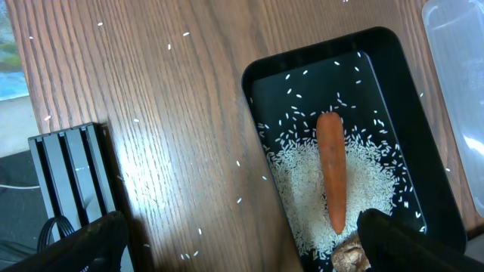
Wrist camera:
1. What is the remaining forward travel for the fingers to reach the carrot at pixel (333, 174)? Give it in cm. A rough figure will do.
15 cm.
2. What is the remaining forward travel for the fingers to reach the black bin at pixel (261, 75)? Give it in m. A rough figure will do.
0.20 m.
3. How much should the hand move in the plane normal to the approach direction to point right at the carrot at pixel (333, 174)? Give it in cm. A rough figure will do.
Right: 10 cm; down: 8 cm.
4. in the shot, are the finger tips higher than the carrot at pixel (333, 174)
No.
